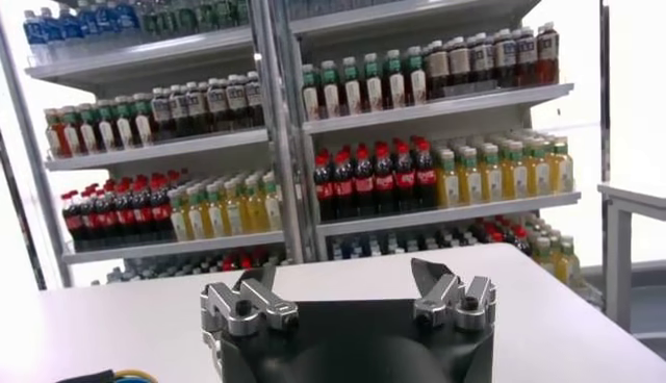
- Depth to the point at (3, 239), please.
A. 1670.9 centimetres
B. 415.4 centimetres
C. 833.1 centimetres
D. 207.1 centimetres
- D.
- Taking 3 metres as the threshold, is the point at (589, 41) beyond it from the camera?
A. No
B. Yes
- A.
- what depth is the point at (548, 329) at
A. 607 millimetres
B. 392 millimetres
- B.
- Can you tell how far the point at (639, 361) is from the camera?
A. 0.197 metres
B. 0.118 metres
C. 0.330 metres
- C.
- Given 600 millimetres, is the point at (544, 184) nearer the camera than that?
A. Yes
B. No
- B.
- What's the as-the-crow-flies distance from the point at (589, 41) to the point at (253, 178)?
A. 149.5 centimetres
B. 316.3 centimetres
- A.
